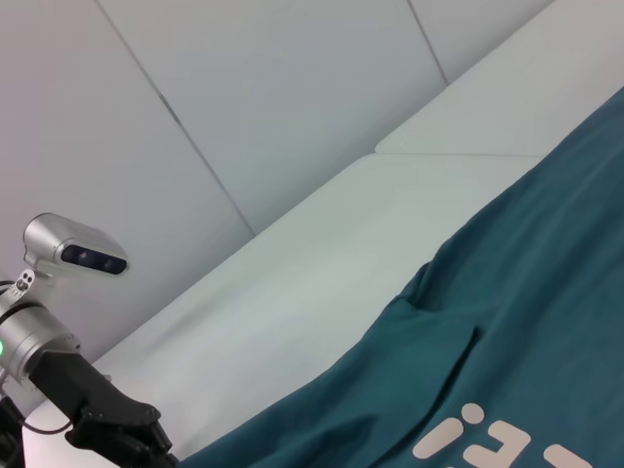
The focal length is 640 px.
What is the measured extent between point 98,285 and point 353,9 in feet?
1.792

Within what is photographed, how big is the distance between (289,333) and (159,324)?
0.911 ft

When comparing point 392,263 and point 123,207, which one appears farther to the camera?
point 123,207

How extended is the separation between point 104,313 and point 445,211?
0.511 metres

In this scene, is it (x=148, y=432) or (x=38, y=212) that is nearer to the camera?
(x=148, y=432)

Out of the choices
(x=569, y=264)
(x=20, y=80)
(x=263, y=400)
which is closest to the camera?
(x=569, y=264)

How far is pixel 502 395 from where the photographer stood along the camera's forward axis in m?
0.397

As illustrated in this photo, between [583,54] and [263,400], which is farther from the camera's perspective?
[583,54]

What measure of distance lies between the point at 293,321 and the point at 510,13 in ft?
2.344

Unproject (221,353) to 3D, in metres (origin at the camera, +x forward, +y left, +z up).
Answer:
(0.677, 0.095, -0.126)

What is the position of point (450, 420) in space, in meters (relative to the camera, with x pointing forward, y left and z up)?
(0.398, -0.085, -0.115)

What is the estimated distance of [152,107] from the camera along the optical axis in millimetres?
883

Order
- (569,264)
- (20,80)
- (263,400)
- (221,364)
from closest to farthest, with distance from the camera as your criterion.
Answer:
(569,264)
(263,400)
(221,364)
(20,80)

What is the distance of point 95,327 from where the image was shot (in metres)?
0.908

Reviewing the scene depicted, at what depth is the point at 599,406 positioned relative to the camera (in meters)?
0.353

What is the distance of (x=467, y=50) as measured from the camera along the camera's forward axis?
106.0 cm

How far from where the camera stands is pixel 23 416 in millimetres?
852

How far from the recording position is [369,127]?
102.0 cm

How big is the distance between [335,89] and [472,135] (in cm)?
26.7

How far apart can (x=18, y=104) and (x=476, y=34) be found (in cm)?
70.0

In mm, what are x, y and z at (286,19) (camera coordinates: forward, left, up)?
(933, 37, 307)

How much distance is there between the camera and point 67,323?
894 millimetres

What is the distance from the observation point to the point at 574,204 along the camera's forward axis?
0.517m
